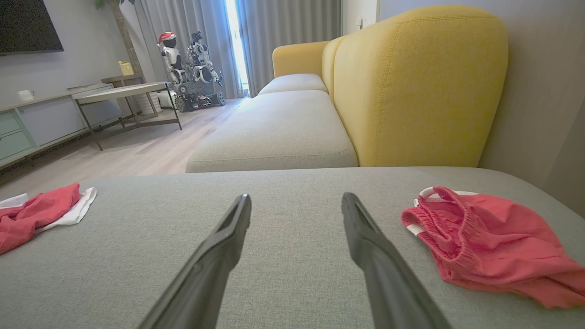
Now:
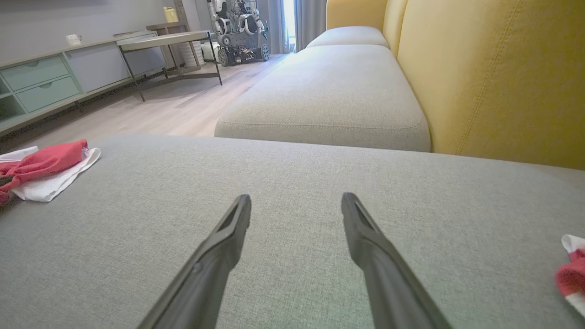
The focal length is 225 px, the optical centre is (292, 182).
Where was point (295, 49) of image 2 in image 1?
[249, 94]
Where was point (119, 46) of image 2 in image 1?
[76, 100]
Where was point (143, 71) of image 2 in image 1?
[99, 122]
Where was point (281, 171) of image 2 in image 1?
[246, 188]
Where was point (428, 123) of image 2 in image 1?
[354, 147]
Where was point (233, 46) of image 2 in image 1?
[190, 94]
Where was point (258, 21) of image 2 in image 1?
[213, 71]
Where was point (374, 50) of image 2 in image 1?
[314, 95]
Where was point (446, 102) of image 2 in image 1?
[361, 132]
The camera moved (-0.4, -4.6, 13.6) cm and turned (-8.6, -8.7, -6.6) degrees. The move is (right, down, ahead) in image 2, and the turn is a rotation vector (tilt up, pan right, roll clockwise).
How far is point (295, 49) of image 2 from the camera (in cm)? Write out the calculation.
In image 1: (249, 94)
Lens distortion: small
Without the rotation = (249, 94) rotated by (8.6, 8.7, 6.6) degrees = (295, 51)
Disparity in y = 51 - 49 = 2 px, too small to triangulate
Depth by eye: about 345.0 cm
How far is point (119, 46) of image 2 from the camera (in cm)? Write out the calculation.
In image 1: (76, 100)
Lens distortion: too large to triangulate
Depth by eye: about 178.8 cm
